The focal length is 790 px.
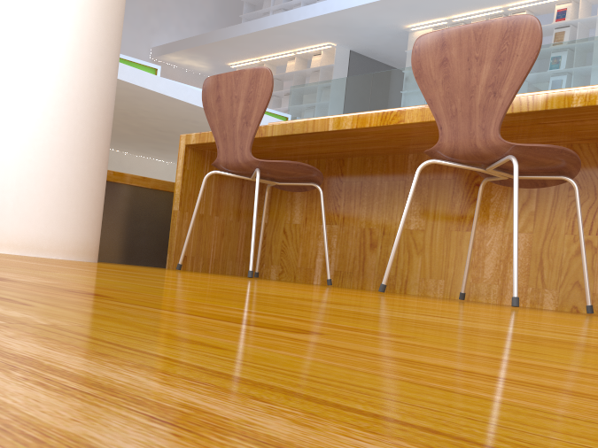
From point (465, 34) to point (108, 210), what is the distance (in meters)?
2.03

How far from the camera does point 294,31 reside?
529 inches

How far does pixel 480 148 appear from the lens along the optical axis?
6.47 feet

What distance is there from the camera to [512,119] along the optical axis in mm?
2334

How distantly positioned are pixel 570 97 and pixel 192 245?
1.90 metres

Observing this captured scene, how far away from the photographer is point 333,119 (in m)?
2.81

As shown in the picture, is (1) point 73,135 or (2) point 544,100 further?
(1) point 73,135

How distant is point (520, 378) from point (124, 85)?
36.1ft

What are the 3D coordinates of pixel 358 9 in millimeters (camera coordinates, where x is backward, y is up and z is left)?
(-12039, 3240, -899)

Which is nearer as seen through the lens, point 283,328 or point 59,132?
point 283,328

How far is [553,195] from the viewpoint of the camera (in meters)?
2.63

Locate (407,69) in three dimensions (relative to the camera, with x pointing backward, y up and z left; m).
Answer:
(-11.16, 2.17, -1.52)

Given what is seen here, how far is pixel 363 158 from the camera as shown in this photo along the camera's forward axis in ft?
10.8

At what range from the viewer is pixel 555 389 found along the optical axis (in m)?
0.19

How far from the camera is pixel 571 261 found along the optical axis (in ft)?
8.38

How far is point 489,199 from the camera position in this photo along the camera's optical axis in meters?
2.82

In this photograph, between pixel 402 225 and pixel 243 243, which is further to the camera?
pixel 243 243

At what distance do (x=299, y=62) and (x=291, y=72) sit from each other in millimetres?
302

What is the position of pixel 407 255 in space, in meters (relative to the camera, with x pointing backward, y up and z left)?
(-3.06, -0.12, -0.43)

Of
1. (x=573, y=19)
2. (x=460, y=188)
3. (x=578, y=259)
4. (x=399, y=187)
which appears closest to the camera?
(x=578, y=259)

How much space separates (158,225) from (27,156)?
1.12 meters

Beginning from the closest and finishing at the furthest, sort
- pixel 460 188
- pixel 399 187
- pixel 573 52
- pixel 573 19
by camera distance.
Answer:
pixel 460 188 → pixel 399 187 → pixel 573 52 → pixel 573 19

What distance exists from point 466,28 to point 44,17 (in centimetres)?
145
